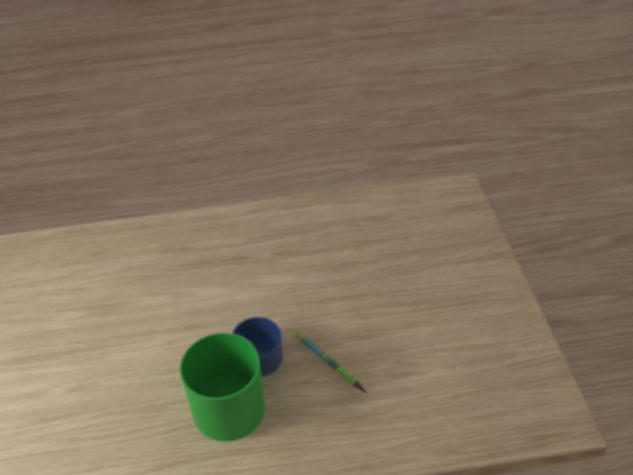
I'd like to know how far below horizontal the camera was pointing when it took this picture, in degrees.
46

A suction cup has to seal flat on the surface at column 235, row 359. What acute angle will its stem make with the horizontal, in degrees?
0

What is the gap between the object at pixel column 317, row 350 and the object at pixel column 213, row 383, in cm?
8.7

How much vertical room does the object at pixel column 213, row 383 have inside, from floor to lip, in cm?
8.7

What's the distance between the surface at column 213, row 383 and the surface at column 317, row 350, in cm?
14.1

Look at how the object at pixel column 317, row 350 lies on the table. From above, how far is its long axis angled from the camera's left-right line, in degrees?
46

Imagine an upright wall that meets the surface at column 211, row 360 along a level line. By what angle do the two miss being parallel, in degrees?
0

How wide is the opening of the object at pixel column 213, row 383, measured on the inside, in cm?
8.8

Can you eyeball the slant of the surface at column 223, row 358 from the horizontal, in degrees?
90

